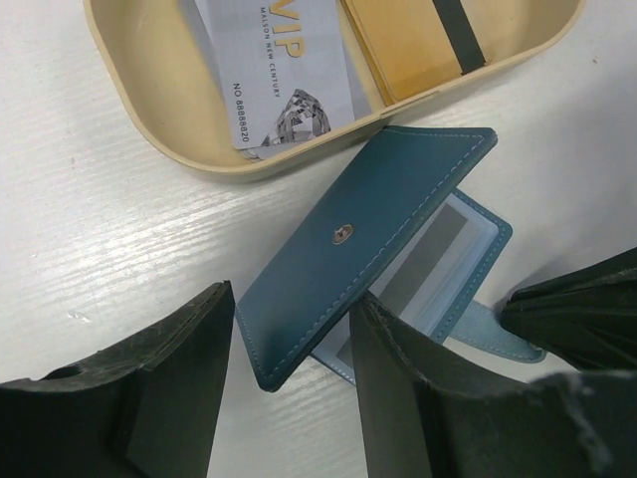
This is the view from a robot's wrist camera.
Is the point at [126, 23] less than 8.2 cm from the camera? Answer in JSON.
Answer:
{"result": false}
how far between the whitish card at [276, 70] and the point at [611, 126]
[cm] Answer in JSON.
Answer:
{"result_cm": 17.3}
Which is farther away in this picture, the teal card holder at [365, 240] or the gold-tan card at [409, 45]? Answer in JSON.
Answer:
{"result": "gold-tan card"}
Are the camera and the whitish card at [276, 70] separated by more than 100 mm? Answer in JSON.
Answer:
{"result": true}
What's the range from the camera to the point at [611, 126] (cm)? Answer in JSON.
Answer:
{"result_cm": 22.4}
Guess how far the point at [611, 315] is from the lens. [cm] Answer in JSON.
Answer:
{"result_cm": 16.1}
